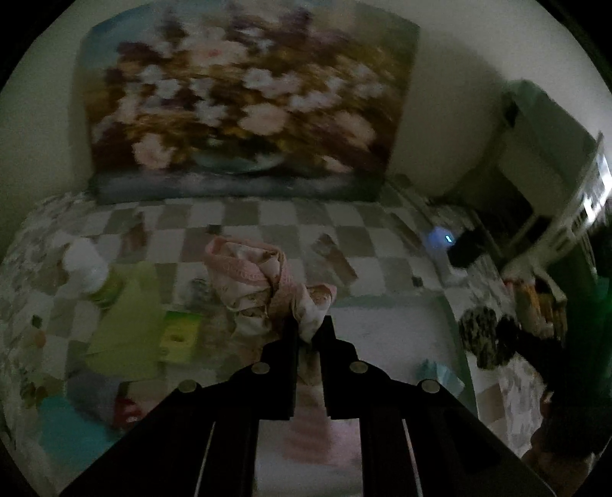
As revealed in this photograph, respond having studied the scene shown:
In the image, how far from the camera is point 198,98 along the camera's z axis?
289 millimetres

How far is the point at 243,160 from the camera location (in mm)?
383

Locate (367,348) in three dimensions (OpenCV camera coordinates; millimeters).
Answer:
(83, 115, 293)

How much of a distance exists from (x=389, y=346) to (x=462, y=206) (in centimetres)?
53.9

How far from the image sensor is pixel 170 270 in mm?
312

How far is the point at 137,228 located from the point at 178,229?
0.09 meters

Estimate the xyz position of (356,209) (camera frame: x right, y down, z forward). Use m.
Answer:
(0.103, -0.106, 0.457)

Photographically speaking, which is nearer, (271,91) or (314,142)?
(271,91)

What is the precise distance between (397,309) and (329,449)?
22.3 cm

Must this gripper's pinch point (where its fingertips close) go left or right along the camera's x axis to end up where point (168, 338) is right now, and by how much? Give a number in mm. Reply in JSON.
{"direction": "left", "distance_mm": 162}

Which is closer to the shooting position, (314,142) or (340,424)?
(340,424)

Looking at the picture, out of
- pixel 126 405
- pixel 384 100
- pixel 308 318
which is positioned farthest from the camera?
pixel 384 100

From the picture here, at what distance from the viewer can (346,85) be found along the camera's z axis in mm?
313

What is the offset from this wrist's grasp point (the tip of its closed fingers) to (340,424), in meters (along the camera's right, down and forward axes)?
(0.042, 0.158, 0.100)

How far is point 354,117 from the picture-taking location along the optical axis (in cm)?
35.6

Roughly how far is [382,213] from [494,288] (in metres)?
0.33

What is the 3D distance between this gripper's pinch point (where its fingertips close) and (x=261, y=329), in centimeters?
2.5

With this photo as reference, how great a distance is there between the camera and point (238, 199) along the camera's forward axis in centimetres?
41.9

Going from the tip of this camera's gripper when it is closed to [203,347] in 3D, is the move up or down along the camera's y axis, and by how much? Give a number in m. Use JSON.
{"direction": "down", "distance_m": 0.071}

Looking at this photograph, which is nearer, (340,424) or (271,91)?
(340,424)

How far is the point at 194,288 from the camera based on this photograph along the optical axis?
30.5 cm

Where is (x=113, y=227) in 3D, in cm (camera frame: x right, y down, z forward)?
(-36.6, -6.7, 33.6)

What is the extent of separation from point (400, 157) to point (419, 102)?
0.15m

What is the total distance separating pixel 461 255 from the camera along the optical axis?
355mm

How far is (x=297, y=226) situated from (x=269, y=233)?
0.05m

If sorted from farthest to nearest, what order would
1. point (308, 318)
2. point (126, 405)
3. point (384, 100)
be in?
point (384, 100)
point (126, 405)
point (308, 318)

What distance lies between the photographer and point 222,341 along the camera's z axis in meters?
0.27
